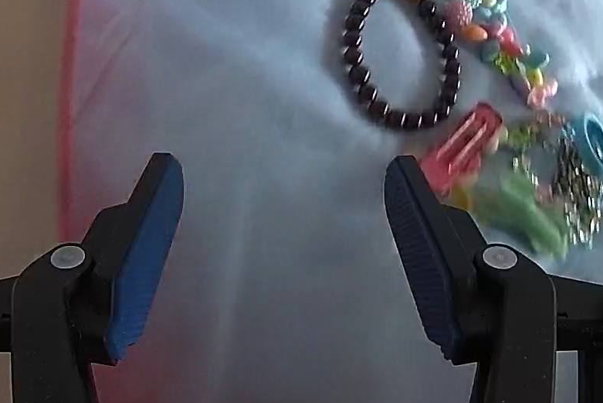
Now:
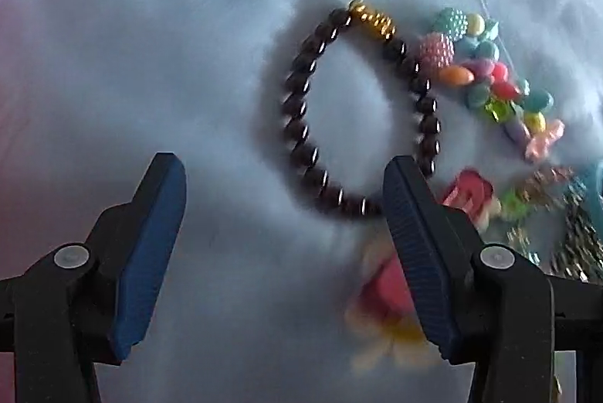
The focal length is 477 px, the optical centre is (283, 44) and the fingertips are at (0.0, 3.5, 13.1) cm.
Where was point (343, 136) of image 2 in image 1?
[387, 66]
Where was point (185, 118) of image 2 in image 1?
[268, 38]
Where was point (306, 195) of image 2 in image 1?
[359, 106]
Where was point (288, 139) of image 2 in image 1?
[346, 63]
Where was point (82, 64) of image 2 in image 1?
out of view
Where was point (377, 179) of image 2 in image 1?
[412, 101]
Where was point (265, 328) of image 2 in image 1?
[327, 206]
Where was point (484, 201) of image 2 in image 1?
[495, 128]
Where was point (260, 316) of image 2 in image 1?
[323, 196]
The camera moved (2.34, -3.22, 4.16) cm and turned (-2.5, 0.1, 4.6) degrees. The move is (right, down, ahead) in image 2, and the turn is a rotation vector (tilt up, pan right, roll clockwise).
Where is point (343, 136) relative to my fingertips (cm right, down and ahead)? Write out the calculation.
Same point in image 1: (387, 66)
Lens distortion: small
Corrected for the turn = (387, 66) rotated by (2.5, -0.1, -4.6) degrees = (387, 37)
Parallax in y = 37 - 136 = -99 px
Pixels from centre = 37 - 44 = -7 px
Depth = (focal length * move down - pixels from centre * move ahead) / parallax = (477 * (-3.22) - (-7) * 4.16) / (-99) = (-1535.94 - (-29.12)) / (-99) = -1506.82 / (-99) = 15.2 cm
Right of the camera = (x - centre x) * depth / focal length = (343 - 283) * 15.2 / 477 = 1.9 cm
Down from the camera = (y - centre y) * depth / focal length = (136 - 44) * 15.2 / 477 = 2.9 cm
From the fingertips = (right, down, depth) - fingertips = (1.9, 2.9, 15.2) - (0.0, 3.5, 13.1) = (1.9, -0.6, 2.1) cm
Would the fingertips close on that exact spot? no
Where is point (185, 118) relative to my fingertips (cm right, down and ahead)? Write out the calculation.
Same point in image 1: (268, 38)
Lens distortion: small
Corrected for the turn = (268, 38) rotated by (2.5, -0.1, -4.6) degrees = (266, 18)
Parallax in y = 18 - 118 = -100 px
Pixels from centre = 18 - 44 = -26 px
Depth = (focal length * move down - pixels from centre * move ahead) / parallax = (477 * (-3.22) - (-26) * 4.16) / (-100) = (-1535.94 - (-108.16)) / (-100) = -1427.78 / (-100) = 14.3 cm
Right of the camera = (x - centre x) * depth / focal length = (185 - 283) * 14.3 / 477 = -2.9 cm
Down from the camera = (y - centre y) * depth / focal length = (118 - 44) * 14.3 / 477 = 2.2 cm
From the fingertips = (right, down, depth) - fingertips = (-2.9, 2.2, 14.3) - (0.0, 3.5, 13.1) = (-2.9, -1.3, 1.2) cm
Would the fingertips close on that exact spot? no
